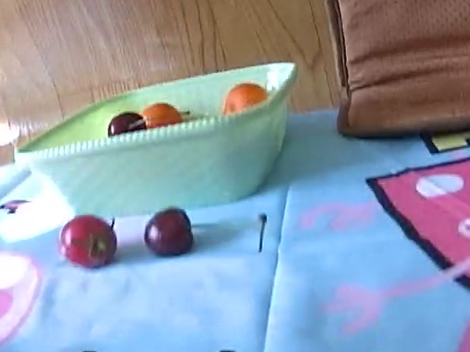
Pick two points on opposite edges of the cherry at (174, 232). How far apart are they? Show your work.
Physical size ≈ 2.4 cm
Edge pixels: (144, 232), (192, 232)
Size in the image = 192 − 144 = 48 px
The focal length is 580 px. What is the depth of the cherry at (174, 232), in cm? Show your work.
Distance from the camera = focal length × physical size ÷ size in the image = 580 × 2.4 ÷ 48 = 29.0 cm
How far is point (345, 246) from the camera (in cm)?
25.2
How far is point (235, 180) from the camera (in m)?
0.329
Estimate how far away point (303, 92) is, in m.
0.513
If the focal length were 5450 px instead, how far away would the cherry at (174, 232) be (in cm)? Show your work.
Distance from the camera = focal length × physical size ÷ size in the image = 5450 × 2.4 ÷ 48 = 272.5 cm
